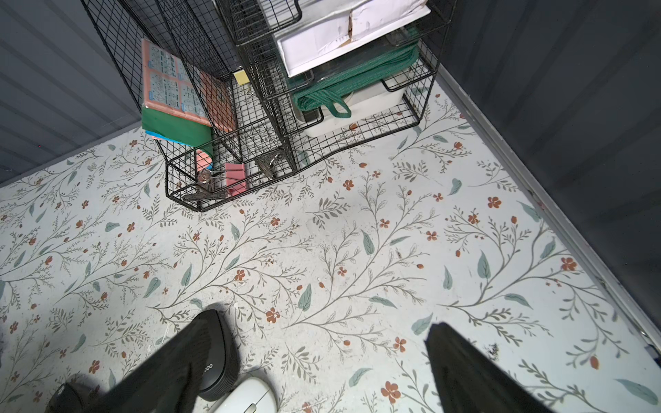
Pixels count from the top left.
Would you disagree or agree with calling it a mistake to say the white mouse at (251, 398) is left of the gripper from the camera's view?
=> Disagree
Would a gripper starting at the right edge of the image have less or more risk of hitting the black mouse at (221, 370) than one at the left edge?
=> Less
